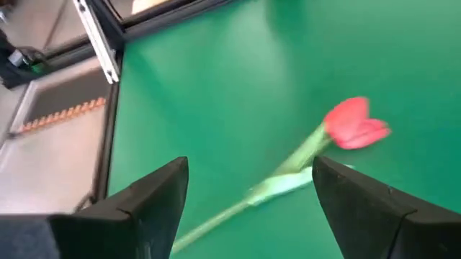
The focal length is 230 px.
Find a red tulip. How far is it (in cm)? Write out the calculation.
Location: (356, 130)
Opposite edges: (338, 104), (369, 145)
Apparent size = √((369 − 338)² + (145 − 104)²) = 51 px
True size ≈ 4.8 cm
Distance = focal length × true size ÷ apparent size = 230 × 4.8 ÷ 51 = 21.6 cm
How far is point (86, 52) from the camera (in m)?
0.479
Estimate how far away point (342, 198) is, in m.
0.083
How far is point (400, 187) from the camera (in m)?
0.208
